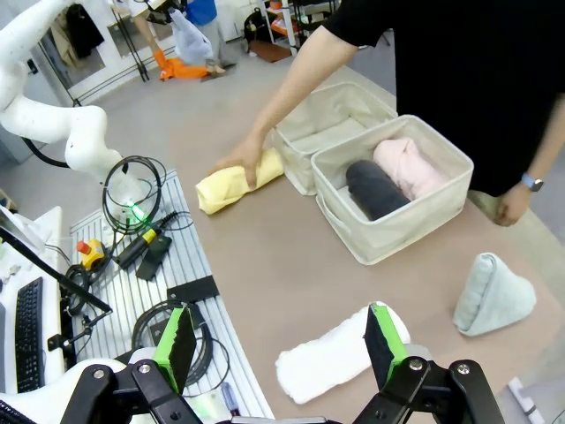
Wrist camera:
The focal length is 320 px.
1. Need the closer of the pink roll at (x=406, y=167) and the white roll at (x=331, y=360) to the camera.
That would be the white roll.
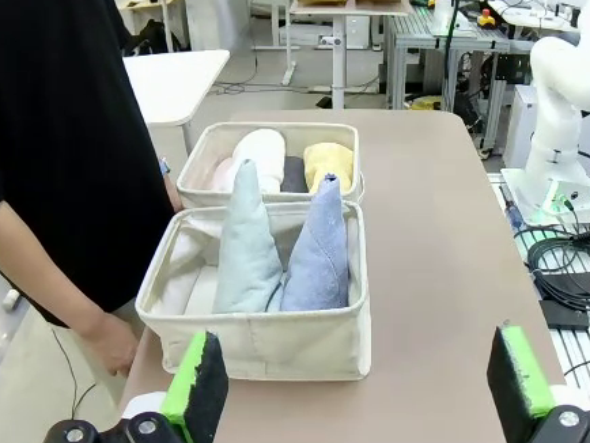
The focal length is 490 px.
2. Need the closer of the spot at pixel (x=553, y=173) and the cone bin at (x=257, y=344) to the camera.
That would be the cone bin at (x=257, y=344).
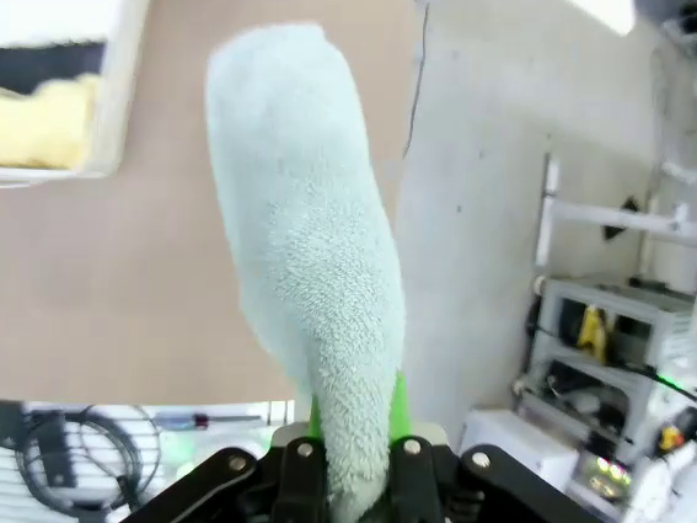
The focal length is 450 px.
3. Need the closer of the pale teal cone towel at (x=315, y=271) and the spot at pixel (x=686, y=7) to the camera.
That would be the pale teal cone towel at (x=315, y=271).
